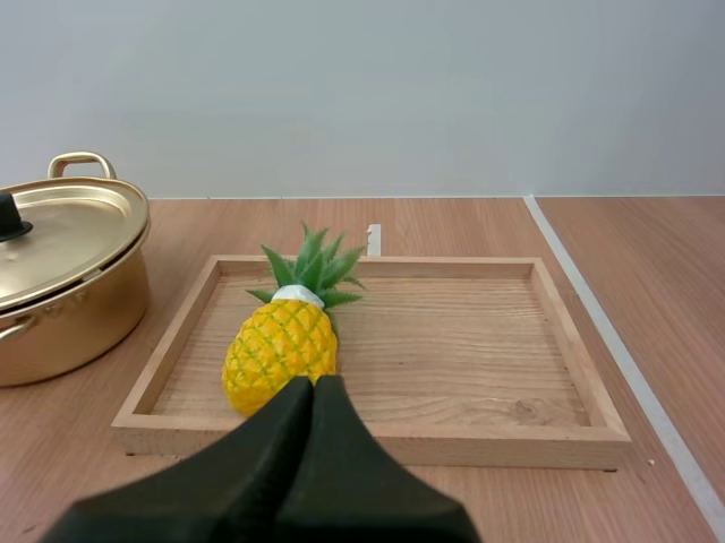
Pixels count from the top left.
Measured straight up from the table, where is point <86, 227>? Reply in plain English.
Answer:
Its height is 2.8in.
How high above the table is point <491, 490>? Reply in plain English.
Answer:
It's 0.0in up.
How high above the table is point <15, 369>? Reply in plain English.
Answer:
It's 0.8in up.
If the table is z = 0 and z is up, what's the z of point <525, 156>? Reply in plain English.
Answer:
It's 1.8in up.
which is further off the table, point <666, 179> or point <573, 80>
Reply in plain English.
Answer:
It's point <573, 80>.
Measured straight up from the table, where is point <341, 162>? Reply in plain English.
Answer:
It's 1.6in up.
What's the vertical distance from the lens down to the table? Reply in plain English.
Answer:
The camera is at 8.4in.
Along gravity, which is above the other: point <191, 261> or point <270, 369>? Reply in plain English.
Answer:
It's point <270, 369>.
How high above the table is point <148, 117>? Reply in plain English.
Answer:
It's 3.6in up.
